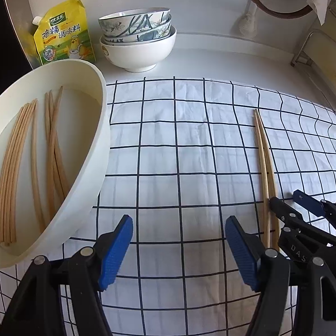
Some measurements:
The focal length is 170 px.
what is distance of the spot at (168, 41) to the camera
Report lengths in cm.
About 22.6cm

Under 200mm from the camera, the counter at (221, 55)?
No

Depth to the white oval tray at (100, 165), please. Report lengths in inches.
About 5.8in

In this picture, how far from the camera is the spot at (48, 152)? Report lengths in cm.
About 18.8cm

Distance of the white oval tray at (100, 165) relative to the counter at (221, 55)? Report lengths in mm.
About 370mm

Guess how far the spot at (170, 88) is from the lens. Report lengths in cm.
About 25.0cm

